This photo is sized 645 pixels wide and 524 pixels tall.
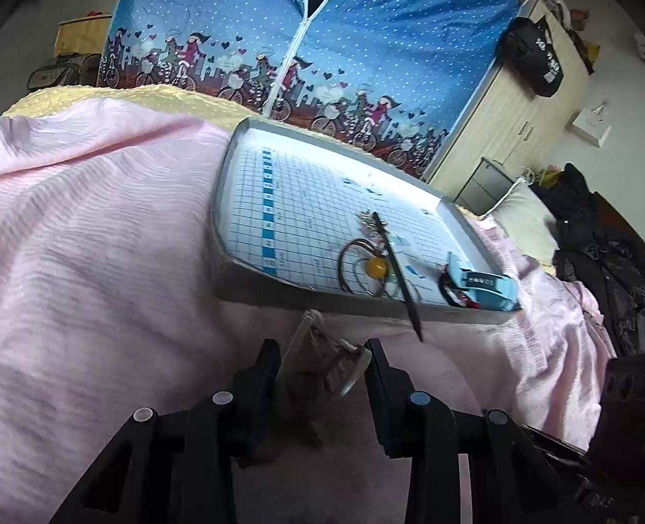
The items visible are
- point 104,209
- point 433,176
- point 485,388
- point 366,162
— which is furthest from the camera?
point 433,176

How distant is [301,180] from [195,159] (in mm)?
118

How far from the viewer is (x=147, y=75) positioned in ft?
2.125

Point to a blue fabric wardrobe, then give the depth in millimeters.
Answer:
(317, 46), 707 millimeters

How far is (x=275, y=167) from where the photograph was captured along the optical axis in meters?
0.285

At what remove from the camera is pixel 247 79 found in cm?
76.4

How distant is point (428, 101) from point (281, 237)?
3.396 feet

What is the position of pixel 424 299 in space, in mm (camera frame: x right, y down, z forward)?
(96, 34, 239)

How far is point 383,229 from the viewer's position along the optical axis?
272mm

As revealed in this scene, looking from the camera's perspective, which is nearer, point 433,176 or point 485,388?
point 485,388

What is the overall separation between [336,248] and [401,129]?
968mm

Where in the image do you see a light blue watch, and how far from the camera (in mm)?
(485,286), 249 mm

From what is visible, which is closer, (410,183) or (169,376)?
(169,376)

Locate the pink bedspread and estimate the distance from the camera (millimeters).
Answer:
[96,267], 100 millimeters

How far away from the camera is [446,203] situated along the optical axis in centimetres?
42.5

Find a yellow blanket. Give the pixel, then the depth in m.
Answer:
(140, 97), 0.251 m

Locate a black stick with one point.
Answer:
(397, 269)

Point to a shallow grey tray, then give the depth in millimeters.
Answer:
[273, 288], 145 millimeters

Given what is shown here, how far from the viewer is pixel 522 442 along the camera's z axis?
46mm

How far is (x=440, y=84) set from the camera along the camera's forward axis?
83.6cm

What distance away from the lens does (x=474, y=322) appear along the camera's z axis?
0.238 metres

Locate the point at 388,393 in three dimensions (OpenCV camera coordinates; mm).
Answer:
(22, 43, 79)

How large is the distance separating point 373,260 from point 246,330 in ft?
0.416
